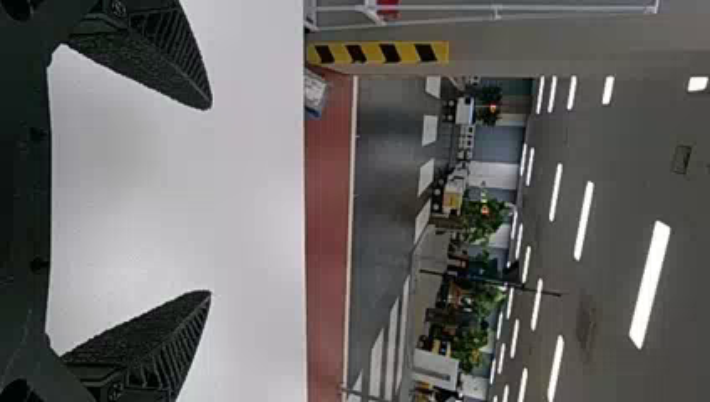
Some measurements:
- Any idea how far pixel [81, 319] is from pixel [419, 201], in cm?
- 669.1 cm
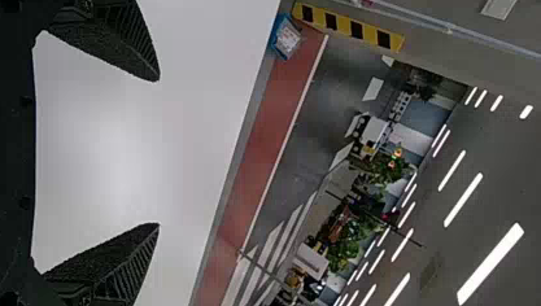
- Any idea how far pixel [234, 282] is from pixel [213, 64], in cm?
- 439.0 cm
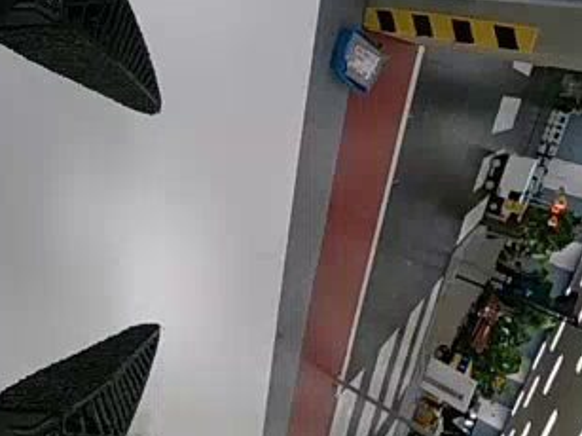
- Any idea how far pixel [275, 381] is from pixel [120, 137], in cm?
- 256.0 cm
